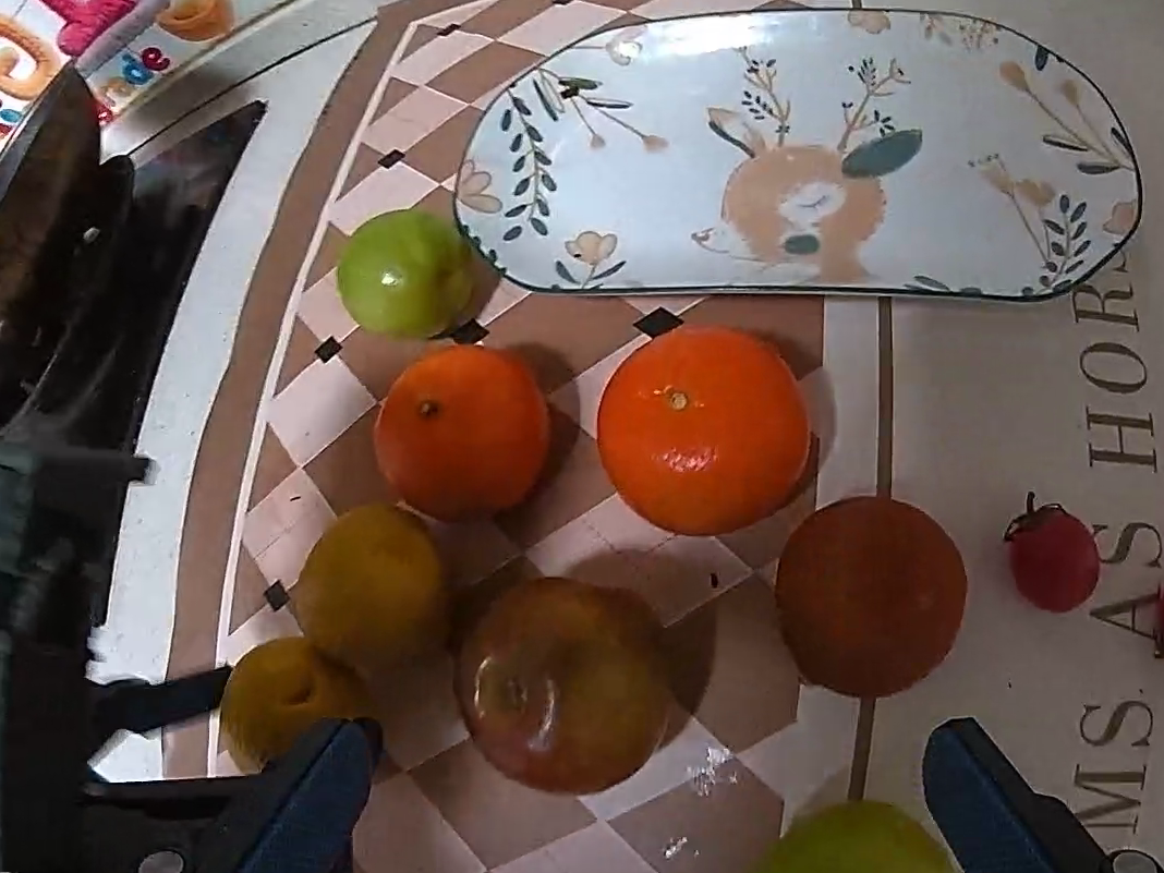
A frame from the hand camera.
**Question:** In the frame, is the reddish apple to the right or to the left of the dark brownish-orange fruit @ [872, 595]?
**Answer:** Left.

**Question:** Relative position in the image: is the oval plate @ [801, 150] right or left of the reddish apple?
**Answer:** Right.

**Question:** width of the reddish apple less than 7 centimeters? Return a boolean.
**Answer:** True

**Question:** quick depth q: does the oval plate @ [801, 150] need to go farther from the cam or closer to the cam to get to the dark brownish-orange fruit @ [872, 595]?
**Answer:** Closer.

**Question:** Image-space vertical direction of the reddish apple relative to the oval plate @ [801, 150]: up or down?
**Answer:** Down.

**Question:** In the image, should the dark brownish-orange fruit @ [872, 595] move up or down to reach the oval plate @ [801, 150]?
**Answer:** Up.

